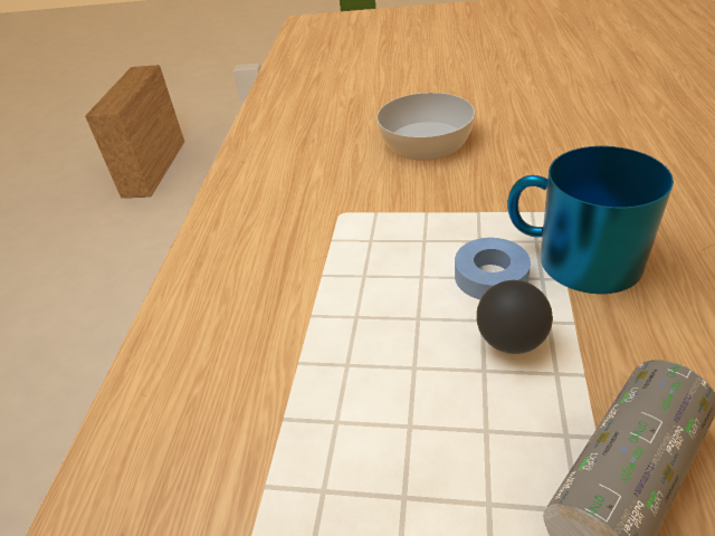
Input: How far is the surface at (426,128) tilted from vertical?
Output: 90 degrees
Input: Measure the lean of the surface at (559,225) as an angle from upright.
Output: 2 degrees
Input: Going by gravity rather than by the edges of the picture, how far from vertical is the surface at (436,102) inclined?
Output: 11 degrees
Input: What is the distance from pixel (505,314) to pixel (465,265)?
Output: 98 millimeters
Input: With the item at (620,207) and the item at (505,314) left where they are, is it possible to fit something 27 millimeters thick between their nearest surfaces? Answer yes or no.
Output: yes
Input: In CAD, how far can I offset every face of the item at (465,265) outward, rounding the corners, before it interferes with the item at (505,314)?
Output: 19 millimeters
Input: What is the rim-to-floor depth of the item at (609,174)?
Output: 84 millimeters
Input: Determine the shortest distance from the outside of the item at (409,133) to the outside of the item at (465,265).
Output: 172 millimeters
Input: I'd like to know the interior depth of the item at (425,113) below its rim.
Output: 35 millimeters
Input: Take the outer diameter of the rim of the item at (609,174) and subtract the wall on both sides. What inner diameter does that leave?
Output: 91 millimeters
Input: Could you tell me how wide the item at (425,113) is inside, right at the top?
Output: 116 millimeters
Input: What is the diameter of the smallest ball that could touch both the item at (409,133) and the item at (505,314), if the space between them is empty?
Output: 254 millimeters
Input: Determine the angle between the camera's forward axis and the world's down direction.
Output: 50 degrees
